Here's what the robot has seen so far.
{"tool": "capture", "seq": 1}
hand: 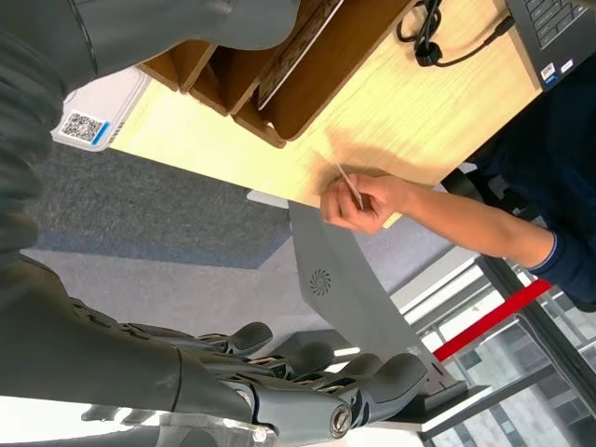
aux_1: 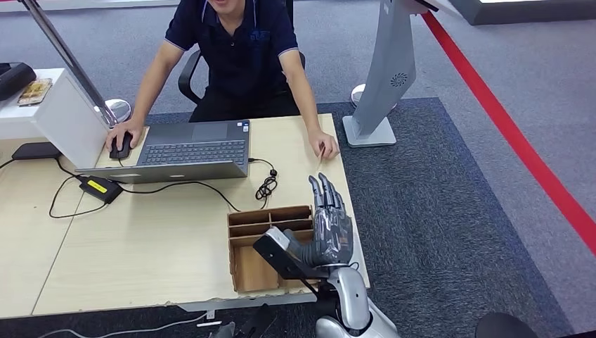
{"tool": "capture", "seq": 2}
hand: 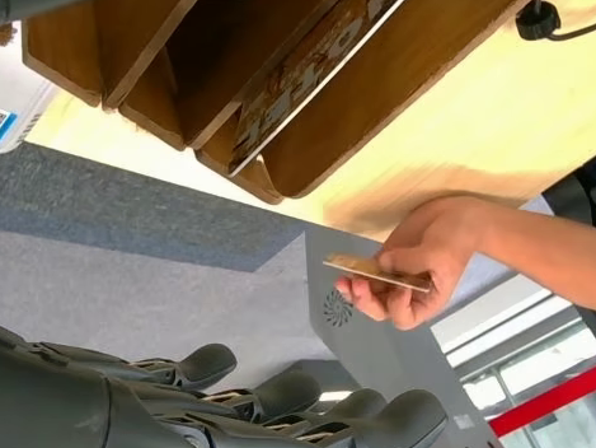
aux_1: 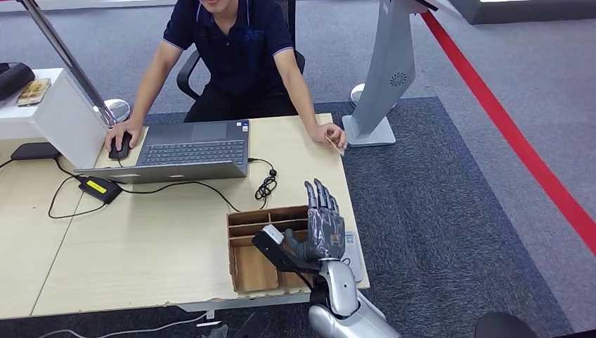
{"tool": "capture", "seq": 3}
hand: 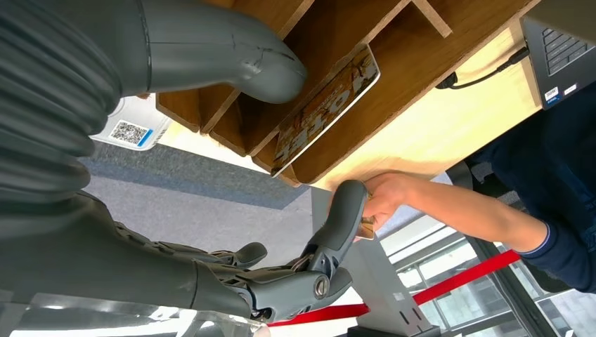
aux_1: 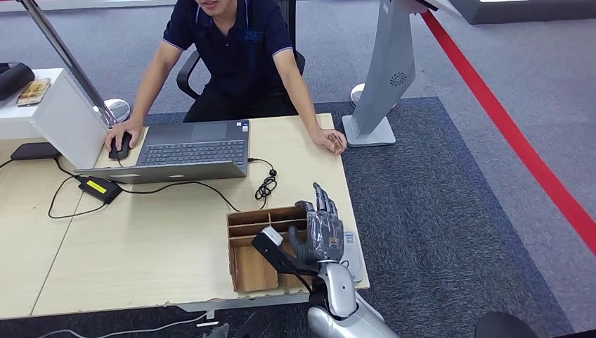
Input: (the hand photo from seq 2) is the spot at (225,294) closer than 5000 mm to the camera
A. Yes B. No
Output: A. Yes
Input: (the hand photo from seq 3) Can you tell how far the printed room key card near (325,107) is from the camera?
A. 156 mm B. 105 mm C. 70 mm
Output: B. 105 mm
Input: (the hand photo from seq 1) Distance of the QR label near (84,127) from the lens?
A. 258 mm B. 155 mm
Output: A. 258 mm
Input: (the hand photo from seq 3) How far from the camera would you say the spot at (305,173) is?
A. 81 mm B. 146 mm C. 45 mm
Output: B. 146 mm
